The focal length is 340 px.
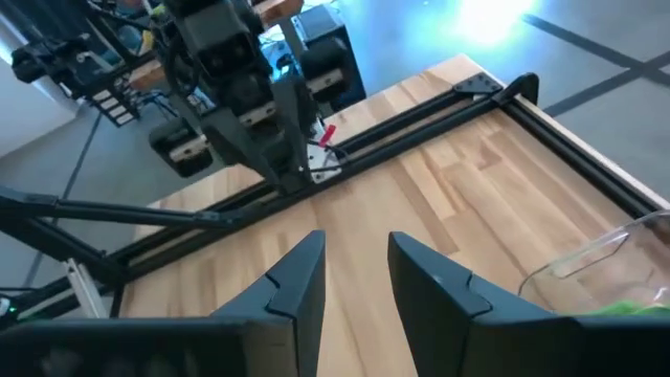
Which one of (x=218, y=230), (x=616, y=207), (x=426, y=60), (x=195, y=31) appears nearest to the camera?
(x=195, y=31)

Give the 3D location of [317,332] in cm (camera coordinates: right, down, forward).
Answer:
(-0.4, 3.7, 8.7)

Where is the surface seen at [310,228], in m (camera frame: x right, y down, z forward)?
(-0.037, 0.065, 0.541)

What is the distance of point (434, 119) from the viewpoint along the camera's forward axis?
59.2 centimetres

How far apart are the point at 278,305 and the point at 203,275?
55.1 centimetres

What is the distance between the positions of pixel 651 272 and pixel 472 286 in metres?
0.409

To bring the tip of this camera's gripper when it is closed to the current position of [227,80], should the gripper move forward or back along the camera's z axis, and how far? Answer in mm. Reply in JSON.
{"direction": "forward", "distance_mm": 169}

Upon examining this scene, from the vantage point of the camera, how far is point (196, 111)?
0.279m

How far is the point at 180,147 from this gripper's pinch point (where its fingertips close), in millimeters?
230

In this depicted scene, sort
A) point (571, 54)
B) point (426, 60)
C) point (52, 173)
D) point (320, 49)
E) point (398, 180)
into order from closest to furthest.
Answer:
point (320, 49)
point (398, 180)
point (571, 54)
point (426, 60)
point (52, 173)

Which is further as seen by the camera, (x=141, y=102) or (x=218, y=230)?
(x=141, y=102)

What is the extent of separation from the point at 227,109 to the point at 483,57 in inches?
84.55

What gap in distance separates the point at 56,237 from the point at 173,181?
1815mm

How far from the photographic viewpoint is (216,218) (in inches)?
22.33

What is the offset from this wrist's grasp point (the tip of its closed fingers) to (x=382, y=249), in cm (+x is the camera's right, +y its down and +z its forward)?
(5.8, 6.7, 36.3)

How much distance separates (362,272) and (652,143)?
1495 mm

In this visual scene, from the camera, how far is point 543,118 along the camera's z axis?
1.636 ft

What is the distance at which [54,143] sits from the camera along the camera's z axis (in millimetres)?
3486

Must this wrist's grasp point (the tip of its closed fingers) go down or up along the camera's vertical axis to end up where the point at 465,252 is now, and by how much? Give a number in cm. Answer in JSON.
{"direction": "down", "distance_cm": 6.3}

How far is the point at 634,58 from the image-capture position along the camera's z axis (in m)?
1.616

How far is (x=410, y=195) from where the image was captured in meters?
0.515

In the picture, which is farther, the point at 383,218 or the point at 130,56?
the point at 130,56

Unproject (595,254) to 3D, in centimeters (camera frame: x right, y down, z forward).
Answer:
(29.1, 7.4, 37.4)

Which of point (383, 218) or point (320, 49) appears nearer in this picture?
point (320, 49)

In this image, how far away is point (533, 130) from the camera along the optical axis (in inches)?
19.64

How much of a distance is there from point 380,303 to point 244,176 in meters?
0.376

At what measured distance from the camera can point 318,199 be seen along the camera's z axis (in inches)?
22.68
